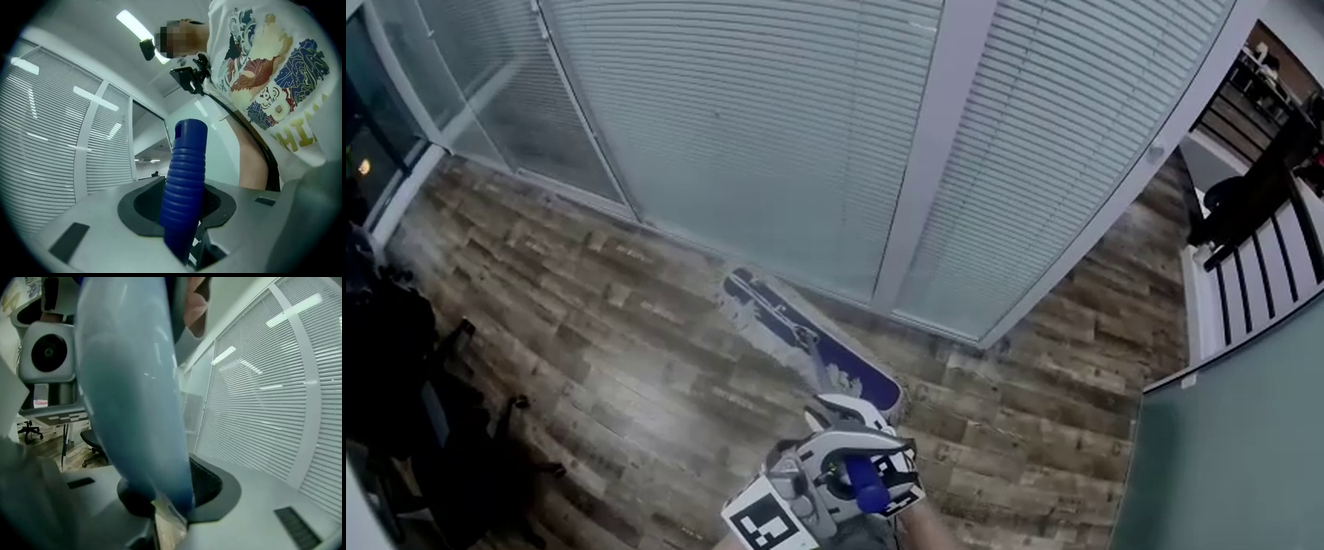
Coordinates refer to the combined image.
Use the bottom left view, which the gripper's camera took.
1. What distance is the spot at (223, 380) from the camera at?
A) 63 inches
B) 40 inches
B)
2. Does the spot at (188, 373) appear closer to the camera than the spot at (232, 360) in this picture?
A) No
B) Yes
A)
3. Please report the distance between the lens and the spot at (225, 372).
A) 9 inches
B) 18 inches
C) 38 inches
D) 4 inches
C)
